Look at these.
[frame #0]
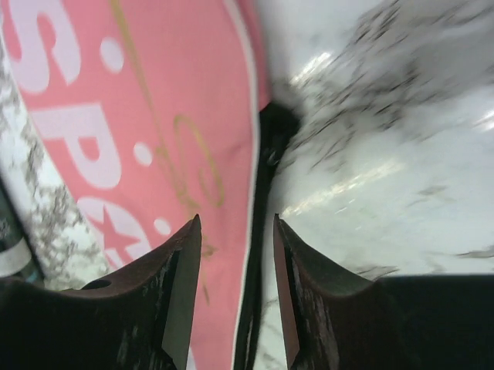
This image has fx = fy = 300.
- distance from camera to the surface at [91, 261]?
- 0.426 m.
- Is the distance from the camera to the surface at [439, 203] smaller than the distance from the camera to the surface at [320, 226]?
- Yes.
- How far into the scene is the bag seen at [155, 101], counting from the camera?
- 0.203 m.
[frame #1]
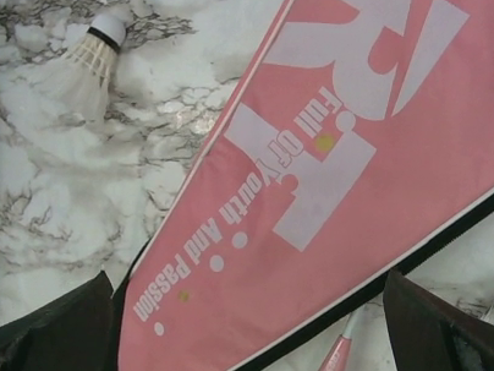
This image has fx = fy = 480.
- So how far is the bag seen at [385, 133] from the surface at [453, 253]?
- 0.095 m.
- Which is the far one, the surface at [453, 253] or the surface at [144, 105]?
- The surface at [144, 105].
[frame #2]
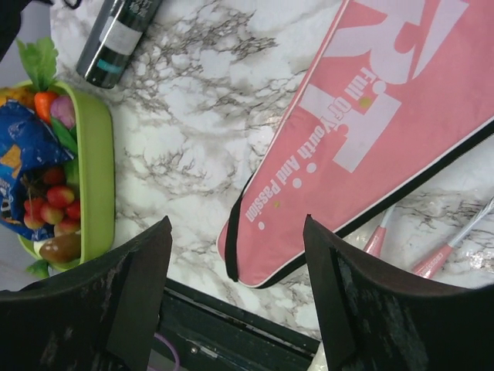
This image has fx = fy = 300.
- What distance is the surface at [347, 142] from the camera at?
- 0.316 m.
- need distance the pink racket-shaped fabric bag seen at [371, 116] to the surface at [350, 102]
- 0.026 m.
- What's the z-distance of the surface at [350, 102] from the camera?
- 0.313 m.
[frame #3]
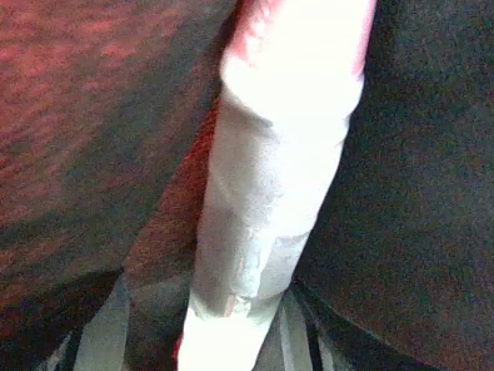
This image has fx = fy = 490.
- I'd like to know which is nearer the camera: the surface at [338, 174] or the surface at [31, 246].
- The surface at [31, 246].
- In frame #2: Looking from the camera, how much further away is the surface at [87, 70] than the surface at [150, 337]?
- 0.373 m.
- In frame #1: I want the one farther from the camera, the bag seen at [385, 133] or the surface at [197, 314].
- The surface at [197, 314].
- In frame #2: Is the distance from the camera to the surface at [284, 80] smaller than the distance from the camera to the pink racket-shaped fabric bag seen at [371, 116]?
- No.
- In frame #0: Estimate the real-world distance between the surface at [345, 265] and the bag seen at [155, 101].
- 0.185 m.
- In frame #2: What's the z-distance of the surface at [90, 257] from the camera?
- 0.551 m.
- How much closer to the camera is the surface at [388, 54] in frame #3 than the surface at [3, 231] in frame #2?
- 0.546 m.
